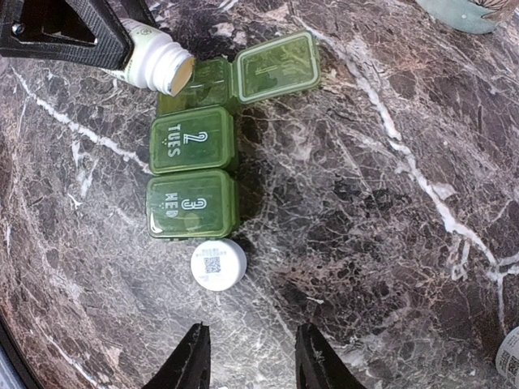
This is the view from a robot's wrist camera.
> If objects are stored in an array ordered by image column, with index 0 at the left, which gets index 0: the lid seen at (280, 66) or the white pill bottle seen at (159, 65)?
The white pill bottle
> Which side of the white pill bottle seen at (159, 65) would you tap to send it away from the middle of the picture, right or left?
Right
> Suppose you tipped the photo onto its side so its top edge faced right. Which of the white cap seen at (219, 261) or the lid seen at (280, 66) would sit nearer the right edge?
The lid
